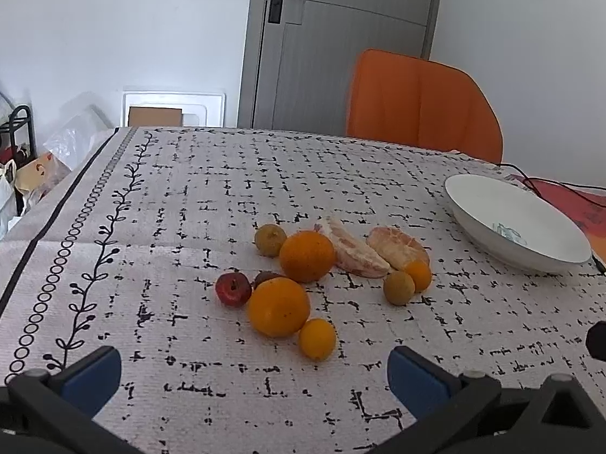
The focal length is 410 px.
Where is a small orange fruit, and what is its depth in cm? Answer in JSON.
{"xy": [307, 257], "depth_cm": 29.7}
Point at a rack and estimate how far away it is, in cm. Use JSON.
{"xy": [20, 120], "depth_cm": 155.9}
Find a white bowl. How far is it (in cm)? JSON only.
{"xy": [503, 218], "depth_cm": 45.6}
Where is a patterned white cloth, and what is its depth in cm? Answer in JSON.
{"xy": [119, 259], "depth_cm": 31.0}
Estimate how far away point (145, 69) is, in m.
1.627
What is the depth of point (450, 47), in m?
1.497
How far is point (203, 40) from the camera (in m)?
1.583
